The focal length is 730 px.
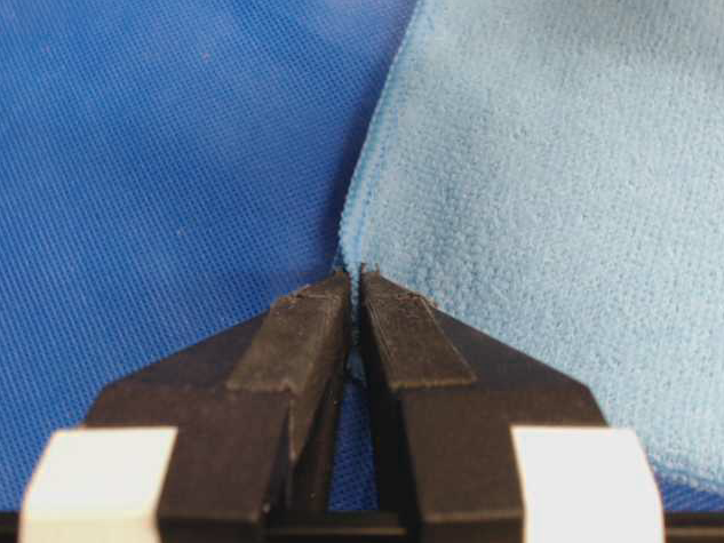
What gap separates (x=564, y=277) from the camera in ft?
0.53

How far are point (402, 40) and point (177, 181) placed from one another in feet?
0.21

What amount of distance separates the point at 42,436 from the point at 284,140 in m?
0.08

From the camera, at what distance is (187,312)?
15.1 centimetres

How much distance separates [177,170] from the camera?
163mm

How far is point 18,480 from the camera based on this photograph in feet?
0.50

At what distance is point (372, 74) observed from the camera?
0.584 feet

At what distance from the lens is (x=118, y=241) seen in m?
0.16

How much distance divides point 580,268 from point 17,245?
0.12m

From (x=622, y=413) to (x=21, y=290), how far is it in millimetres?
131

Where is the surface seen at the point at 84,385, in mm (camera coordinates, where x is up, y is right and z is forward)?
(-24, -58, 150)

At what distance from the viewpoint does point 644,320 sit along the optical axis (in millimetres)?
159

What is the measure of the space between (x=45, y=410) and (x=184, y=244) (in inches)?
1.75

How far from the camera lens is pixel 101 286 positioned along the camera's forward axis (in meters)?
0.15

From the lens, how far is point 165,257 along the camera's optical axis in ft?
0.51

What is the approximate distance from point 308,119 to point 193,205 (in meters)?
0.03

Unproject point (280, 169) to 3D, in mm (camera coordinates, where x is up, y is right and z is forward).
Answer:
(22, -18, 160)

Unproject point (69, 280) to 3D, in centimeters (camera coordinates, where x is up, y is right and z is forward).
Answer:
(-0.2, -6.3, 15.6)
